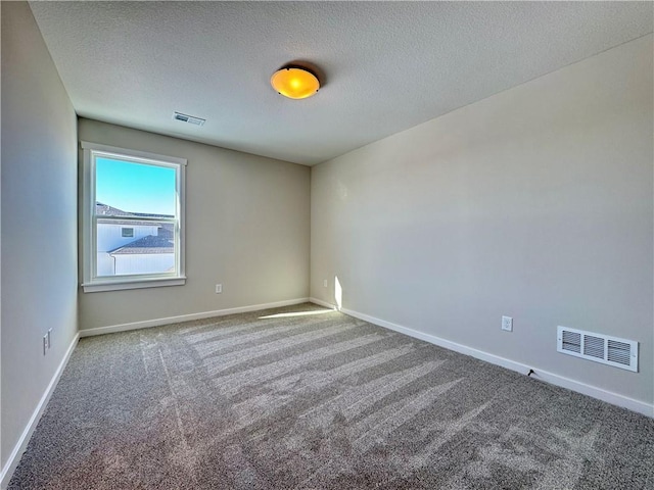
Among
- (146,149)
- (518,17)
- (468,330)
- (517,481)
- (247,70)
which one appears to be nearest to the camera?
(517,481)

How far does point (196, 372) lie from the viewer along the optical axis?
7.68 ft

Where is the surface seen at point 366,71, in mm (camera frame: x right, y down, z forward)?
(304, -1336, 2172)

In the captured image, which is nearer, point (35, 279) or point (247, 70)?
point (35, 279)

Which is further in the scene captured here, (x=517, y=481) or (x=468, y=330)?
(x=468, y=330)

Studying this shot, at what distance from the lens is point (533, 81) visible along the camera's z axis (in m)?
2.27

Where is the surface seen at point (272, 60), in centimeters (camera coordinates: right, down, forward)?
(-40, -134, 204)

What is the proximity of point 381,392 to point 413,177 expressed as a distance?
89.0 inches

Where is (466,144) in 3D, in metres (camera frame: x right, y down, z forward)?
(1.35, -0.97, 2.72)

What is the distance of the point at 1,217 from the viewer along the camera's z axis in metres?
1.29

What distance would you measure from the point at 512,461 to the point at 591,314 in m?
1.27

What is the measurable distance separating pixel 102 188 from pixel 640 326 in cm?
492

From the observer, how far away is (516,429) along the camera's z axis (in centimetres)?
165

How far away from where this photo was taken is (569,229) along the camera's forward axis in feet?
6.88

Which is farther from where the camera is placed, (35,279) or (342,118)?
(342,118)

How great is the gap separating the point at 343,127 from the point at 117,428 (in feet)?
10.5

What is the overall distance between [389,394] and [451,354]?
102 centimetres

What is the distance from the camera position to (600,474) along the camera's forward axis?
4.39 ft

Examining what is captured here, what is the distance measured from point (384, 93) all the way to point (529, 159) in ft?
4.36

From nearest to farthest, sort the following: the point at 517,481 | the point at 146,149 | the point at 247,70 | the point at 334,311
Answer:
the point at 517,481 < the point at 247,70 < the point at 146,149 < the point at 334,311

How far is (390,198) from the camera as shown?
3475 millimetres

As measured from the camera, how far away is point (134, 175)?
3.40 metres

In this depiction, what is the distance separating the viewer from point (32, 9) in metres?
1.60
